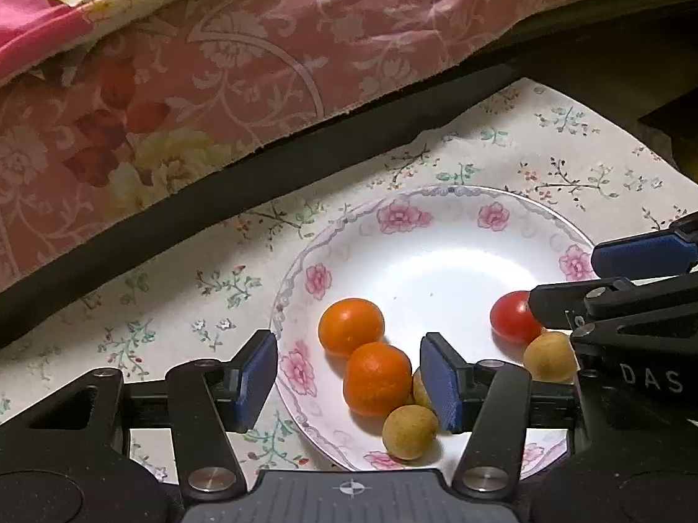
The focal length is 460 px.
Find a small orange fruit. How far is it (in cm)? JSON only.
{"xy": [378, 371], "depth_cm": 20.1}
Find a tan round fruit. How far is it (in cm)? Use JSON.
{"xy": [409, 427], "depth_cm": 18.4}
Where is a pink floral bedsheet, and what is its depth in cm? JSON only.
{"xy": [110, 127], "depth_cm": 26.2}
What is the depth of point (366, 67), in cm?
31.3
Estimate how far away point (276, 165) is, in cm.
32.6
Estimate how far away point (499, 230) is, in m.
0.269
